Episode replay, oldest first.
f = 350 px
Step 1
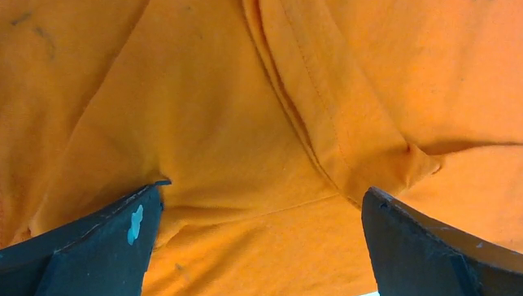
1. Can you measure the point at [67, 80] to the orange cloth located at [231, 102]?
2.4 inches
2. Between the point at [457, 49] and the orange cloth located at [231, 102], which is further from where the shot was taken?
the point at [457, 49]
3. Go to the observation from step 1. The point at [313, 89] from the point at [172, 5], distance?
2.7 inches
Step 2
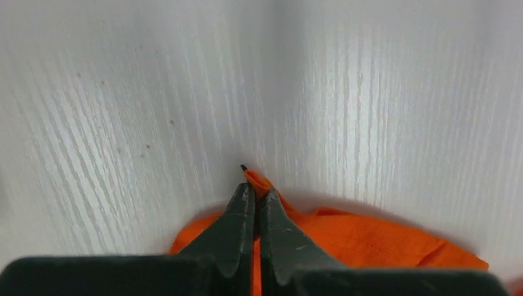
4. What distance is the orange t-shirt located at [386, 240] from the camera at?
6.5 inches
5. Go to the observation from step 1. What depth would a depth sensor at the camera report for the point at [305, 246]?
7.7 inches
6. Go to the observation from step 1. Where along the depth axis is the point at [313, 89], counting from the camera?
6.1 inches
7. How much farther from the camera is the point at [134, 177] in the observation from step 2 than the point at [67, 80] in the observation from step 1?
0.9 inches
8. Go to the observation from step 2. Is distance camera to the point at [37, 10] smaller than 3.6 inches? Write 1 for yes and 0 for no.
0
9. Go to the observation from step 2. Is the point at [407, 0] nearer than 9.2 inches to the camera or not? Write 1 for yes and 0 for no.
1
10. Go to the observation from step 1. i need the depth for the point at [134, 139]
5.3 inches
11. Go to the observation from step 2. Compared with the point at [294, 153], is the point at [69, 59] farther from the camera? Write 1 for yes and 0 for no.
0
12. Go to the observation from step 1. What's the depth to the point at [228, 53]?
5.4 inches
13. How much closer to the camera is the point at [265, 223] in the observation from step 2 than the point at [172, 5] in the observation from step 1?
0.9 inches
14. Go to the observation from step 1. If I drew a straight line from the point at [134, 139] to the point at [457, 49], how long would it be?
6.8 inches
